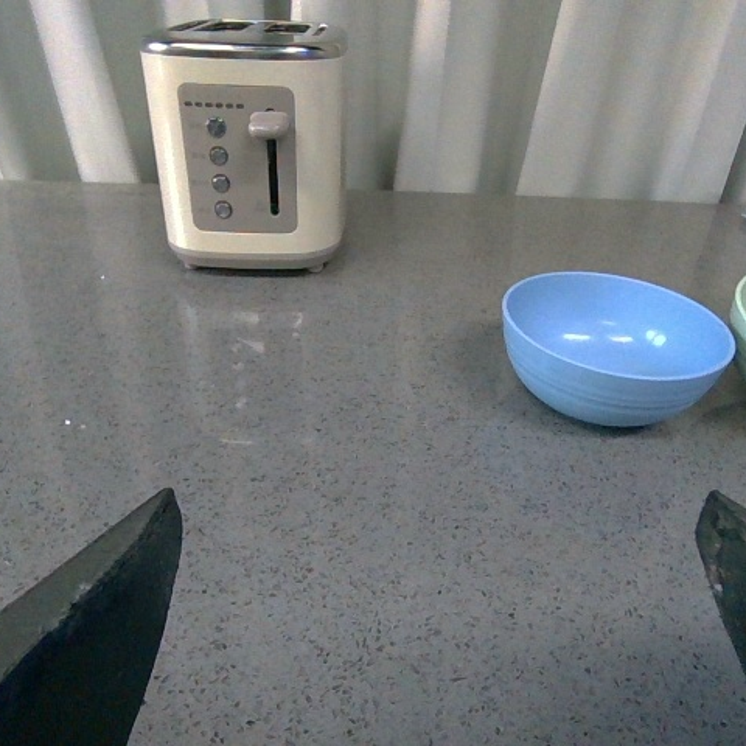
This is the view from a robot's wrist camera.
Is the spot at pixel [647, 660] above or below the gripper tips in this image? Below.
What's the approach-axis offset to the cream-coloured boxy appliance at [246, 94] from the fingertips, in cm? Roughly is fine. 42 centimetres.
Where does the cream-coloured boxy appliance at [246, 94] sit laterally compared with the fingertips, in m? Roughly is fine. Left by 0.10 metres.
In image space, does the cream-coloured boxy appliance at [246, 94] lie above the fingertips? Yes.
